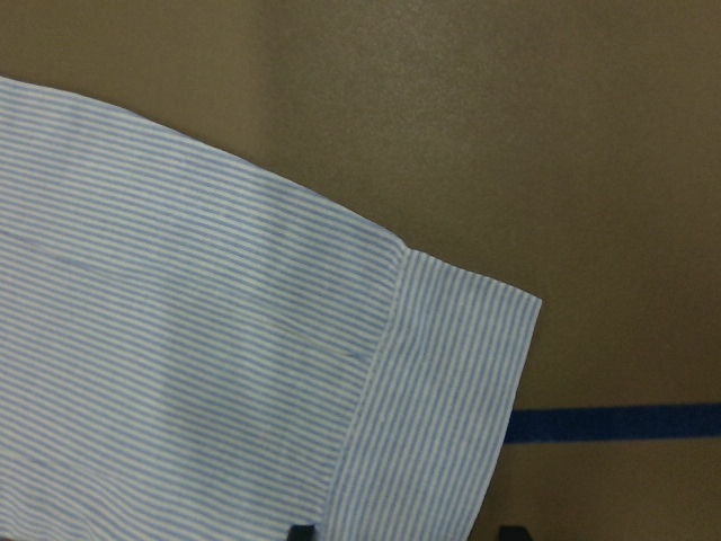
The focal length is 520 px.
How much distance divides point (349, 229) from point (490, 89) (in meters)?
0.06

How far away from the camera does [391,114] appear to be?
0.17m

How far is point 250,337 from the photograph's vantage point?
164mm

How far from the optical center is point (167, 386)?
0.16 m

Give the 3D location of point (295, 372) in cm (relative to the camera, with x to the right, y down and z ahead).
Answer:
(-2.0, 3.2, 16.1)

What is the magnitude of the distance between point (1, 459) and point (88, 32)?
0.14 metres

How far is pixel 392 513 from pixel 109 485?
0.286ft

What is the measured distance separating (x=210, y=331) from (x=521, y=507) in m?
0.11

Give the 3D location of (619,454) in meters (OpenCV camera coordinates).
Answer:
(0.076, 0.055, 0.153)

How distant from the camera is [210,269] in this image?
0.549ft

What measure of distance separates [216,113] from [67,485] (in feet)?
0.42

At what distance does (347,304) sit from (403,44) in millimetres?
85

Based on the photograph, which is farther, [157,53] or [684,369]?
[157,53]

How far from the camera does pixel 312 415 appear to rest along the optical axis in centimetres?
15.8

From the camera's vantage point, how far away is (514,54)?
164 millimetres

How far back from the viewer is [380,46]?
0.17m

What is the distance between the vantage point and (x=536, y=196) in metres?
0.16

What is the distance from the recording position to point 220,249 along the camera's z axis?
16.7 centimetres

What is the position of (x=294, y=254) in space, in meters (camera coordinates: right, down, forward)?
(-0.021, -0.005, 0.164)

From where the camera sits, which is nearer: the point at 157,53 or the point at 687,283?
the point at 687,283
